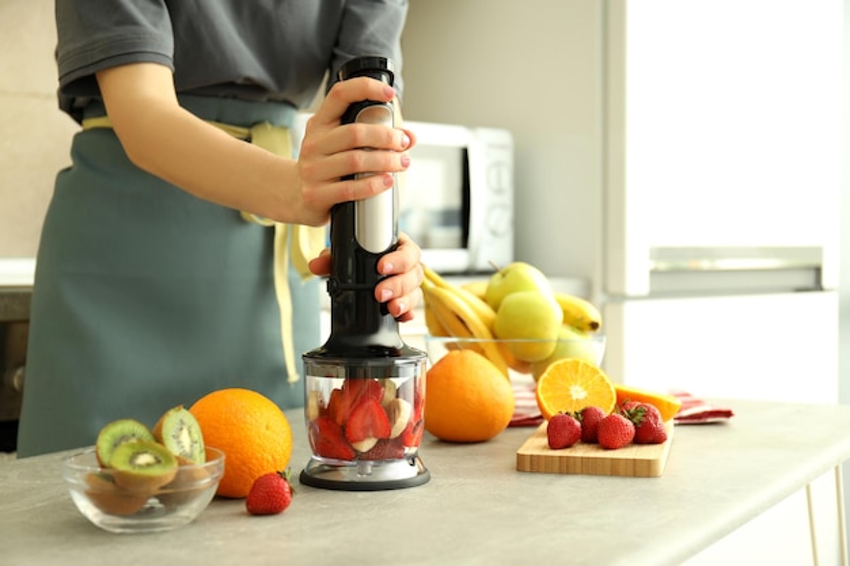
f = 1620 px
**Question:** Which is the more distant of the fruit bowl seen at (522, 352) and the immersion blender?
**Answer:** The fruit bowl

**Question:** Any idea how far the fruit bowl seen at (522, 352) is from the banana bunch seen at (482, 316)?
**Answer:** About 7 centimetres

**Question:** The banana bunch seen at (482, 316) and the orange seen at (243, 436): which is further from the camera?
**Answer:** The banana bunch

**Question:** What is the direct line distance between the orange seen at (243, 436) and the immersion blender seen at (365, 346)?
**Answer:** About 13 centimetres

**Question:** Hey, which is nearer the camera, the glass bowl with kiwi seen at (140, 482) or the red cloth napkin?
**Answer:** The glass bowl with kiwi

**Question:** i need the depth for point (175, 198)
**Answer:** About 191 centimetres

**Question:** i need the depth for point (484, 327)
**Answer:** About 177 centimetres

